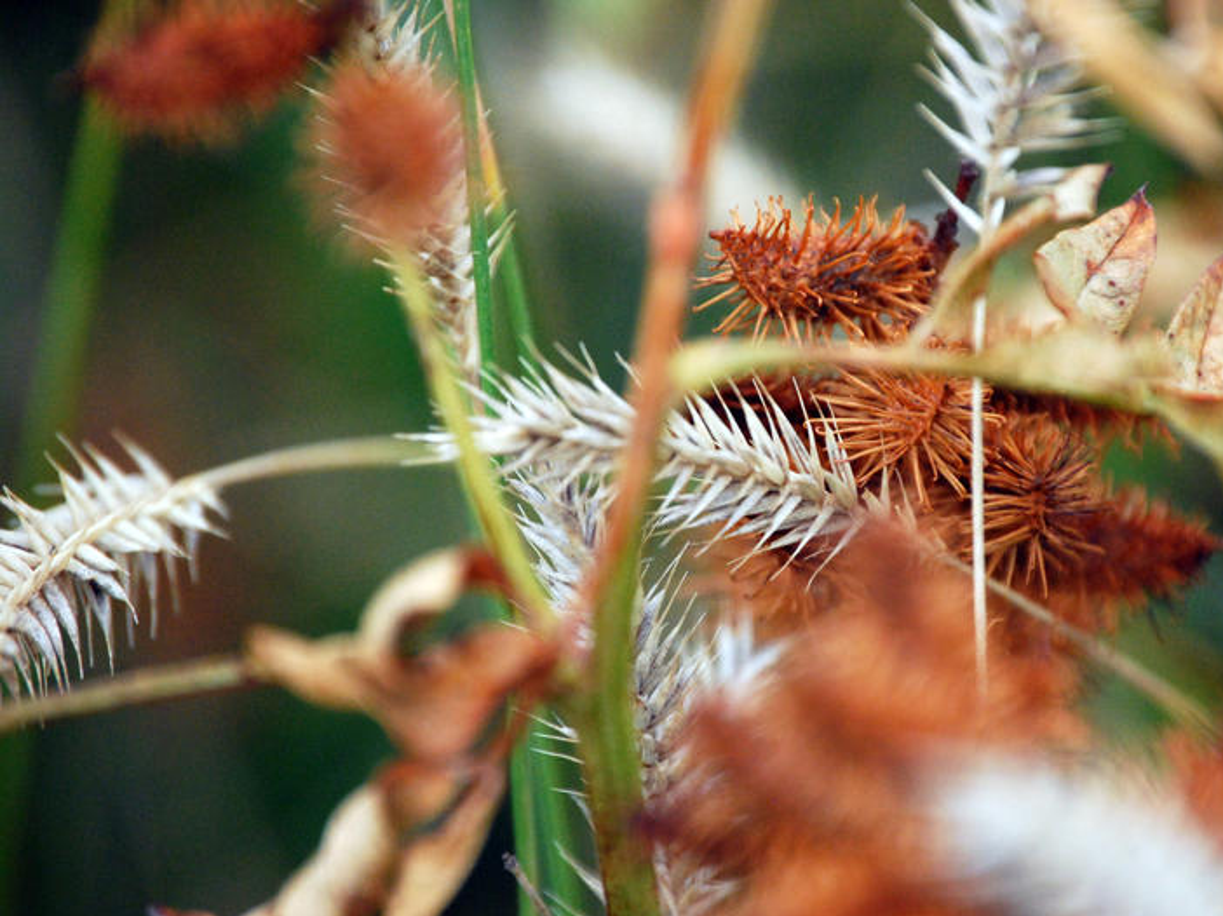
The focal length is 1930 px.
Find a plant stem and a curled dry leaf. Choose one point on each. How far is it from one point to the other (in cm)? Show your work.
Plant stem: at (469, 450), depth ≈ 12.5 cm
Curled dry leaf: at (412, 683), depth ≈ 10.8 cm
Offset across the image ≈ 1.4 cm
Depth offset = 12.5 - 10.8 = 1.7 cm
Straight-line distance = sqrt(offset across the image^2 + depth offset^2) = sqrt(1.4^2 + 1.7^2) = 2.2 cm
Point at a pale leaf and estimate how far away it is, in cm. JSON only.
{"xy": [340, 876], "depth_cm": 11.3}
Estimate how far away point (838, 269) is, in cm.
15.5
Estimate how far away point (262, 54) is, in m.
0.133
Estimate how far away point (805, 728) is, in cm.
11.1
